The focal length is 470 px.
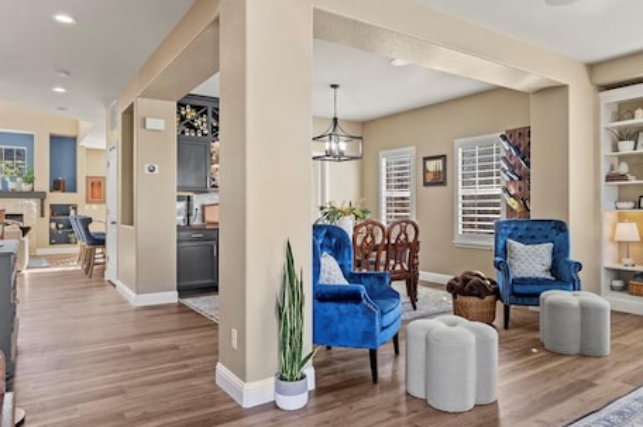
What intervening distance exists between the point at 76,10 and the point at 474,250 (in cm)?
533

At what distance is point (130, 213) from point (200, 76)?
2427 millimetres

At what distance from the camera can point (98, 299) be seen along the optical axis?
5.92 m

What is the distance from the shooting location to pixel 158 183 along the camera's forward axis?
5680 mm

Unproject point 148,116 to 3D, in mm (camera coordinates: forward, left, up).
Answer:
(5566, 2017, 1142)

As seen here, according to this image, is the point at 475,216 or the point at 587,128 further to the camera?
the point at 475,216

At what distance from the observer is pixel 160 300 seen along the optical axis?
567 cm

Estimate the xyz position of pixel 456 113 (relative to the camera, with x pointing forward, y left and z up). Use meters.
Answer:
(6.81, -1.99, 1.48)

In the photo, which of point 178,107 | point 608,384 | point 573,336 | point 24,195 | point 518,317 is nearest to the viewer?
point 608,384

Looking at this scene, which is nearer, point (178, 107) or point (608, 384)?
point (608, 384)

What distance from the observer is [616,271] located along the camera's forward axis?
16.9 ft

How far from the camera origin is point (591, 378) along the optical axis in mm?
3059

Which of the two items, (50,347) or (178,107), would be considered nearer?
(50,347)

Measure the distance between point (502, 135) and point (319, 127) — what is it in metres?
3.16

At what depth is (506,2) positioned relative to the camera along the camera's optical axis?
3531 mm

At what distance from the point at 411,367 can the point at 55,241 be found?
1183cm

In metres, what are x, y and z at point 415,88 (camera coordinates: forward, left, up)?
(6.12, -1.24, 1.66)

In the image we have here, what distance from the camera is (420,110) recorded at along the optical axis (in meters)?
7.36

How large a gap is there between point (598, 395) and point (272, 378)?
1.96 m

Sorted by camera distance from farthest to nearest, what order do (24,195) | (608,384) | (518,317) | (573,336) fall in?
(24,195)
(518,317)
(573,336)
(608,384)

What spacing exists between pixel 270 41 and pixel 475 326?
6.99 feet

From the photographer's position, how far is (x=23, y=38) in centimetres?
445

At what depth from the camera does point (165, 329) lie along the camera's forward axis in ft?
14.7
